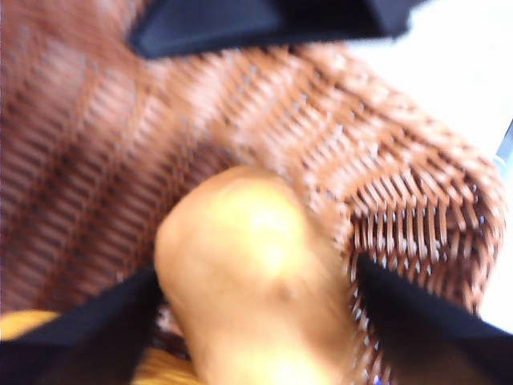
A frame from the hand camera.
How far would my fingertips travel in a straight line to get to the tuber? (Unit: centimeters) Tell me briefly.
Answer:
The tuber is 3.9 cm away.
